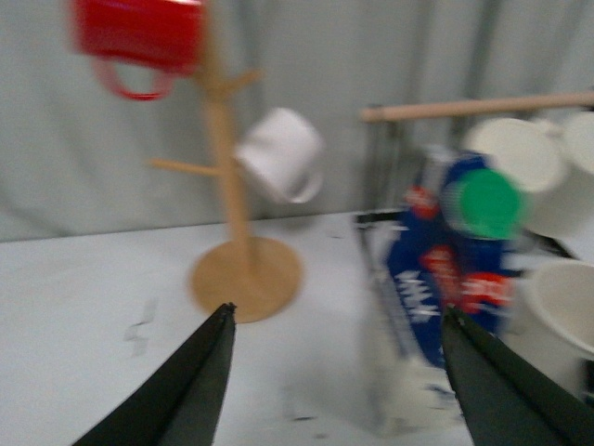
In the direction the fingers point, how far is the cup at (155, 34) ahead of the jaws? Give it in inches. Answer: 6.9
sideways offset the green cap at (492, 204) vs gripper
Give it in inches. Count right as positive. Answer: 3.3
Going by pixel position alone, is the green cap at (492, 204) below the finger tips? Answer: no
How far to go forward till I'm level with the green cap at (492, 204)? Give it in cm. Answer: 7.8
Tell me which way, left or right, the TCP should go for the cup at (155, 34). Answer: left
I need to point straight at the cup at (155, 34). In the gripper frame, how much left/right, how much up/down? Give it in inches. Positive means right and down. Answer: -3.7, -2.3
